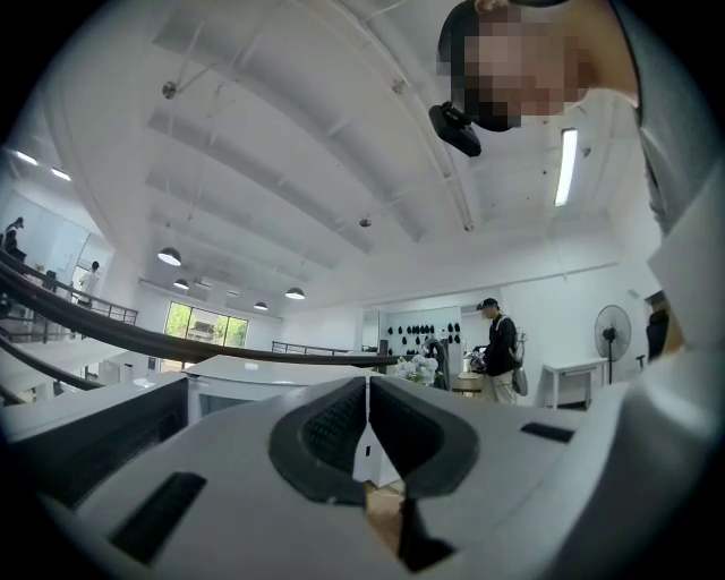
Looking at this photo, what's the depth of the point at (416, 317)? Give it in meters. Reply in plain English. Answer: The point at (416, 317) lies at roughly 5.331 m from the camera.
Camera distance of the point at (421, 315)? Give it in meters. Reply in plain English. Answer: Along the camera's viewing axis, the point at (421, 315) is 5.233 m out.
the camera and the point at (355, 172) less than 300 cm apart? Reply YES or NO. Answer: YES
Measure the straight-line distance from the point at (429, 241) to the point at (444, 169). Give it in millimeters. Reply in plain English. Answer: The Euclidean distance from the point at (429, 241) to the point at (444, 169) measures 1770 mm.
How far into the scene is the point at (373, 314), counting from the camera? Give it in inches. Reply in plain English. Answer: The distance between the lens and the point at (373, 314) is 232.8 in.
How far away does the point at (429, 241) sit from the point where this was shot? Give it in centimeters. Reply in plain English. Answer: The depth of the point at (429, 241) is 365.2 cm.
